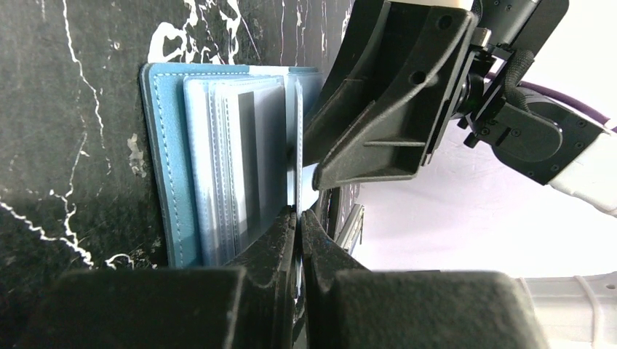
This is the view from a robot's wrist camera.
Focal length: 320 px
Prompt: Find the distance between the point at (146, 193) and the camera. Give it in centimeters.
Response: 9.7 centimeters

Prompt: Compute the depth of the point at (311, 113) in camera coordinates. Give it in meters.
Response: 0.180 meters

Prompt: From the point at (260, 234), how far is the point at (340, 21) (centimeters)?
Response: 27.5 centimeters

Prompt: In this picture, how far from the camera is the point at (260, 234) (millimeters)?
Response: 138 millimeters

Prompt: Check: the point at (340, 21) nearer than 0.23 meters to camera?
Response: no

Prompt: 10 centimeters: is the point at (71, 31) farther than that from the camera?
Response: no

